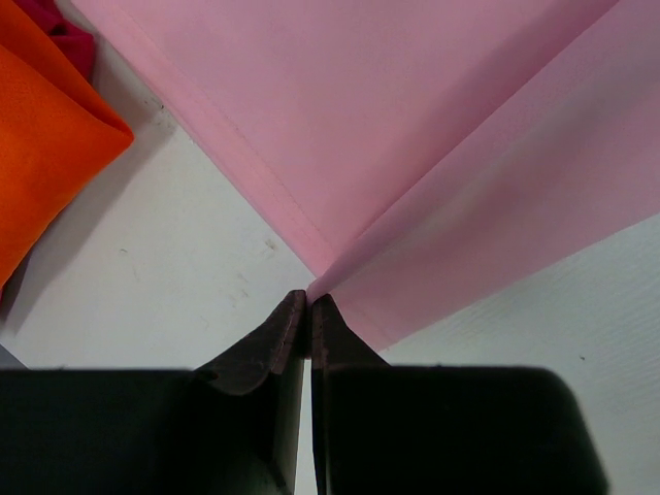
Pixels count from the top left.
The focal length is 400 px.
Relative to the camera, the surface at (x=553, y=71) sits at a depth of 13.4 cm.
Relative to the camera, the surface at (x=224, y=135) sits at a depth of 19.0 cm.
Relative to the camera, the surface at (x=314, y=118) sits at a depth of 17.2 cm.
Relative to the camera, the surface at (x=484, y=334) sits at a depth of 18.8 cm.
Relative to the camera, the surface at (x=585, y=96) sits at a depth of 13.5 cm.
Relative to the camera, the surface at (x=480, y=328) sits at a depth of 18.7 cm.
